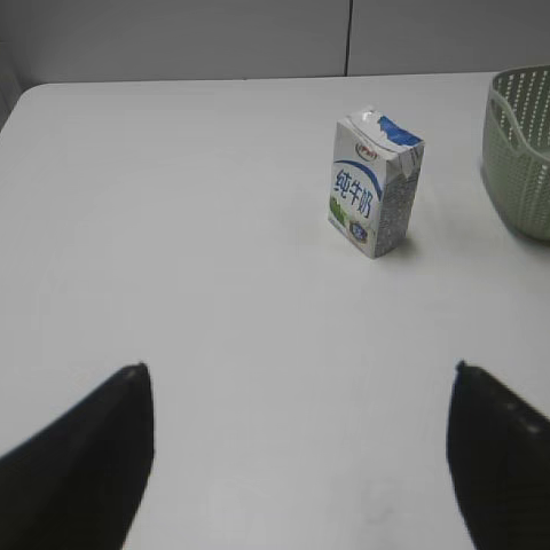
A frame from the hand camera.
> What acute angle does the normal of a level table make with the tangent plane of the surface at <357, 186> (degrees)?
6 deg
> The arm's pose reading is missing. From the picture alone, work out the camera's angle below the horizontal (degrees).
46 deg
